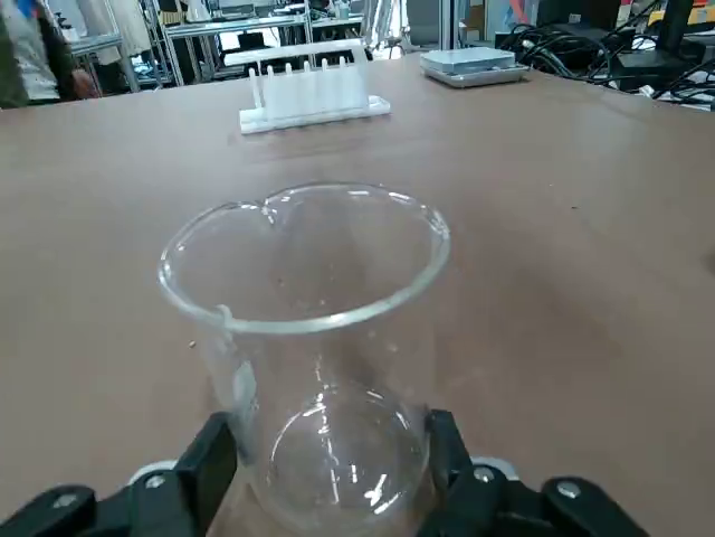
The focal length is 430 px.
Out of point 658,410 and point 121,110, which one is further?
point 121,110

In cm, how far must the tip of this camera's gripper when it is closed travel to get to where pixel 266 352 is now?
4.2

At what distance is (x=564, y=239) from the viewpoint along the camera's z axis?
0.294m

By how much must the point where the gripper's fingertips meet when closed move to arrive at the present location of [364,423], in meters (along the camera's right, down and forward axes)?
(0.011, 0.008, 0.022)

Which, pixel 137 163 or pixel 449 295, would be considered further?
pixel 137 163

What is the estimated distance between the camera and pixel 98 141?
0.640 metres

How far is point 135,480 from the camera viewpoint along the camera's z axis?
0.336ft

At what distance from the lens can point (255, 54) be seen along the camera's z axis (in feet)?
1.892

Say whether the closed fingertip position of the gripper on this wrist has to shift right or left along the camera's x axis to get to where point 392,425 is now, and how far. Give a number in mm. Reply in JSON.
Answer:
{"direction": "right", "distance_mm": 22}

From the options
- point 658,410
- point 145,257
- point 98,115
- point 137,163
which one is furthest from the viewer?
point 98,115

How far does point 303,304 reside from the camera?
0.223 m

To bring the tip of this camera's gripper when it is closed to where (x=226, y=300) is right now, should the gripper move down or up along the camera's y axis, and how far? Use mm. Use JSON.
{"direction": "up", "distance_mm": 41}

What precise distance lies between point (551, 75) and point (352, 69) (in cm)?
40.5

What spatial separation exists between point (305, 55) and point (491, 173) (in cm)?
33.8

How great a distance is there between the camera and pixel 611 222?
1.014 ft

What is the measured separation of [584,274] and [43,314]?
0.336 metres

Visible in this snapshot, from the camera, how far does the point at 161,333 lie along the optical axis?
244mm

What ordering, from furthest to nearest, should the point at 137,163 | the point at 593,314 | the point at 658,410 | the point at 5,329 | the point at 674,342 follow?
the point at 137,163 → the point at 5,329 → the point at 593,314 → the point at 674,342 → the point at 658,410

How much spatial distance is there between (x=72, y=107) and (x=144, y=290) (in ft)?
2.755

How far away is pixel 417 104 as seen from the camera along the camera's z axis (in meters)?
0.667

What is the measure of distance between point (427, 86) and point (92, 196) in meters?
0.577

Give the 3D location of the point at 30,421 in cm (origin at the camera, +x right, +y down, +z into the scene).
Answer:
(-15.1, 6.9, 19.8)

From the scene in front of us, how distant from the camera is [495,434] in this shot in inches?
6.77

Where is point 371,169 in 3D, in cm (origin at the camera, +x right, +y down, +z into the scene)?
(1.3, -10.3, 44.4)

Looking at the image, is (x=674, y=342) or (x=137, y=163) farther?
(x=137, y=163)

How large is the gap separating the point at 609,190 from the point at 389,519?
323 millimetres

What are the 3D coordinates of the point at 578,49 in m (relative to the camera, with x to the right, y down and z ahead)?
(0.398, -0.401, 0.780)
